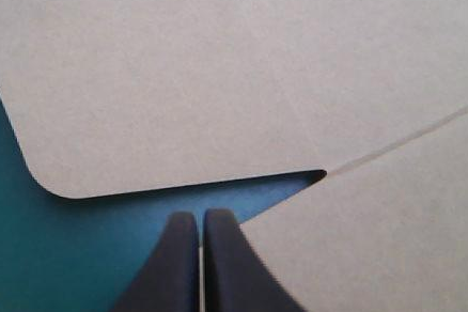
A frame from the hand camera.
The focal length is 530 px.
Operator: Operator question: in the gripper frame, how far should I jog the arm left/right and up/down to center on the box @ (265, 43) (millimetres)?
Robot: Right: 29 millimetres; up: 20 millimetres.
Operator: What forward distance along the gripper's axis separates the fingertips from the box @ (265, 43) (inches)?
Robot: ~4.6 inches.
